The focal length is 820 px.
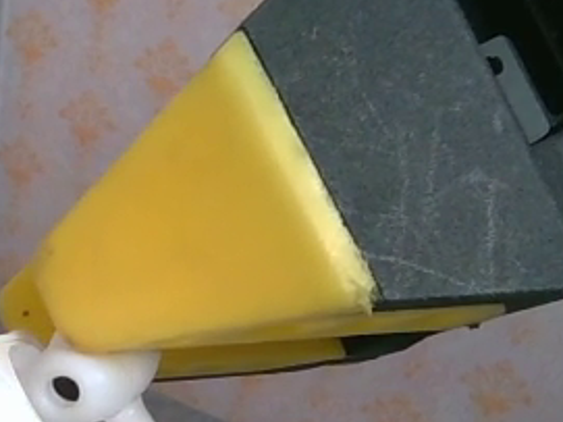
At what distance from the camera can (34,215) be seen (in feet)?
2.685

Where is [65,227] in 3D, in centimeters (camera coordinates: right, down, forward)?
(-2.6, 0.2, 9.9)

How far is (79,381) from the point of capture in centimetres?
9.4

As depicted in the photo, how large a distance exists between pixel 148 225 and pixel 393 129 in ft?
0.101

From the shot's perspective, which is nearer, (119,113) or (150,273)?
(150,273)

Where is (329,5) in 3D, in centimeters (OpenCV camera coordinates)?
(0.5, -2.4, 10.2)

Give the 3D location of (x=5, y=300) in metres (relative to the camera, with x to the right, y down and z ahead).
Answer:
(-0.043, 0.014, 0.123)

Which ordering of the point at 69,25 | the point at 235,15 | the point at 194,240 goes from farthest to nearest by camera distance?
the point at 69,25 > the point at 235,15 > the point at 194,240

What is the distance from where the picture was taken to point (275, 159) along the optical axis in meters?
0.093

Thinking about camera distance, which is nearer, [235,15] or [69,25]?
[235,15]

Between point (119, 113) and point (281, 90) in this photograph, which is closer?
point (281, 90)

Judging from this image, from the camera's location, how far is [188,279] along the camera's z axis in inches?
3.77

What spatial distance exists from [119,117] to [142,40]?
0.238 feet

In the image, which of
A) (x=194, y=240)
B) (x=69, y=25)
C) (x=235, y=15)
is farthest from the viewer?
(x=69, y=25)

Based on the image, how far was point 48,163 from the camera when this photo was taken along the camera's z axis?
79.9 centimetres

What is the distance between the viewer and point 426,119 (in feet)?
0.342

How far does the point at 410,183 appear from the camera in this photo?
0.100 metres

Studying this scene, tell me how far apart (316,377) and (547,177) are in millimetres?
657

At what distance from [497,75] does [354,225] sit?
0.116 feet

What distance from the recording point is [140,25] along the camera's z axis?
0.737 m

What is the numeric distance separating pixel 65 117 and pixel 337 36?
716mm

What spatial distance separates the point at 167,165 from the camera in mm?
95

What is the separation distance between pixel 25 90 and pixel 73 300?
73.7 centimetres
